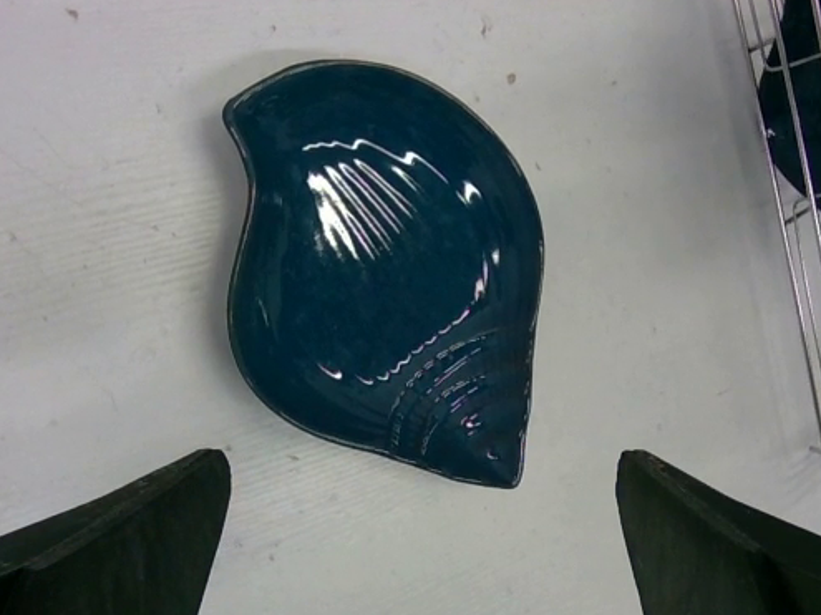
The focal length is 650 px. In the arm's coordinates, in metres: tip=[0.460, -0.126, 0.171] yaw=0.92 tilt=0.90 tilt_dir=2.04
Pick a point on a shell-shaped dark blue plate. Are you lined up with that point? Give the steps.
Shell-shaped dark blue plate: at (387, 267)
Spot straight below the gripper: (278, 402)
Error right in the image ≈ 0.047 m
Error up in the image ≈ 0.055 m
Image right, in the arm's axes = (cos(yaw), sin(yaw)) = (cos(0.92), sin(0.92)) = (0.606, 0.796)
Image up, in the arm's axes = (-sin(yaw), cos(yaw)) = (-0.796, 0.606)
Move = error right · image right + error up · image up = 0.047 · (0.606, 0.796) + 0.055 · (-0.796, 0.606) = (-0.015, 0.071) m
New position = tip + move = (0.460, -0.126) + (-0.015, 0.071) = (0.445, -0.055) m
Length of the move = √((-0.015)² + 0.071²) = 0.073 m
Lined up (within 0.02 m)? 0.073 ≥ 0.02, so no
